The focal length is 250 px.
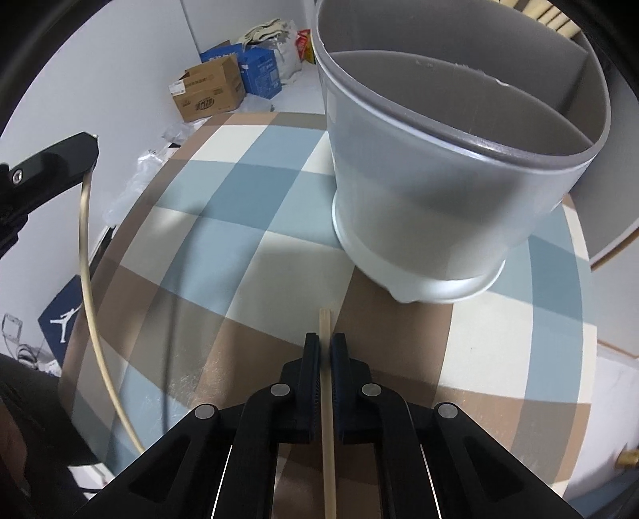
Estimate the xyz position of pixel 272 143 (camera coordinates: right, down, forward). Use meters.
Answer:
(-0.051, -0.127, 0.206)

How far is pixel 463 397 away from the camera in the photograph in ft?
0.362

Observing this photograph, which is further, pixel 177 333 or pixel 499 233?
pixel 177 333

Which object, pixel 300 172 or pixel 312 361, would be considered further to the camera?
pixel 300 172

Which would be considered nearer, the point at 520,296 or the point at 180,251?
the point at 520,296

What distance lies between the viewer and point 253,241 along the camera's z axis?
0.531 feet

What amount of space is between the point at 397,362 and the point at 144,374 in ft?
0.540

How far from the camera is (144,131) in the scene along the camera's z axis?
638 millimetres

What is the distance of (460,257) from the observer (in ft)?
0.292

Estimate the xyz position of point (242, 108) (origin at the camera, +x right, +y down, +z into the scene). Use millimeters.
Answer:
(-343, -688, 789)

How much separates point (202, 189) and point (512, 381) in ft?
0.907

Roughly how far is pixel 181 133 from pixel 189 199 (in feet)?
3.009

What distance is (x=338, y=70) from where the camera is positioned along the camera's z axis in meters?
0.052

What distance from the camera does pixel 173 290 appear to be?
0.151 metres

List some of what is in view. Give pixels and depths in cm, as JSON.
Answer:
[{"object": "checked tablecloth", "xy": [240, 200], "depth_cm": 17.9}, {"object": "grey divided utensil holder", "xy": [439, 180], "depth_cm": 5.7}]

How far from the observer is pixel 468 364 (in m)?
0.114

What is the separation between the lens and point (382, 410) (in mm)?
67

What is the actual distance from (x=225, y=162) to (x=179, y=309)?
0.464 feet
